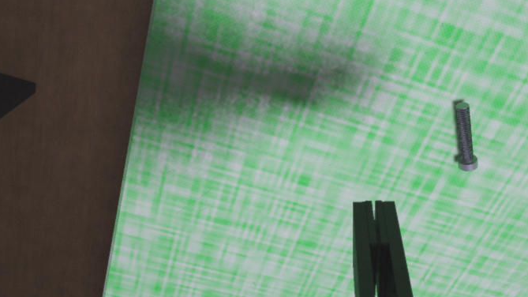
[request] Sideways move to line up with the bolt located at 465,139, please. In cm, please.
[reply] 5.1 centimeters right, more or less.
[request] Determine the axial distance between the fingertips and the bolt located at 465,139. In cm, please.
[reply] 8.1 centimeters from the fingertips.
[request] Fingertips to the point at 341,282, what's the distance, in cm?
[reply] About 14.8 centimeters straight-line.
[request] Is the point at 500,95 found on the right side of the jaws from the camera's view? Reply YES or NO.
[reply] YES
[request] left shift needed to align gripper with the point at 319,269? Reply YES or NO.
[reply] YES
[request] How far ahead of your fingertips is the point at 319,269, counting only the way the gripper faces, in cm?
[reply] Roughly 8.5 centimeters ahead of the tips.
